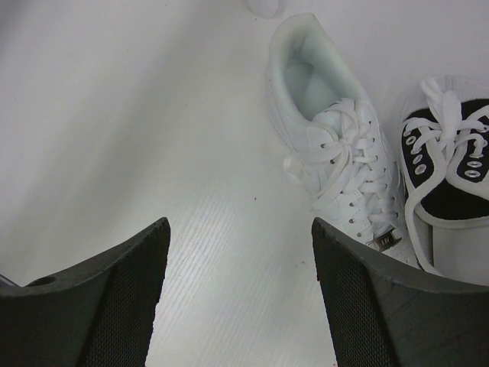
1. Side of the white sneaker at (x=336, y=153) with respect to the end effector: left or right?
Pretty sure it's right.
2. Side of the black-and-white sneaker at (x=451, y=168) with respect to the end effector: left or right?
Pretty sure it's right.
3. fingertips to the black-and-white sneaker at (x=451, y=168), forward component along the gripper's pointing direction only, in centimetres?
6.7 centimetres from the fingertips.
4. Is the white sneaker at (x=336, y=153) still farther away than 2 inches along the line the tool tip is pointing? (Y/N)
Y
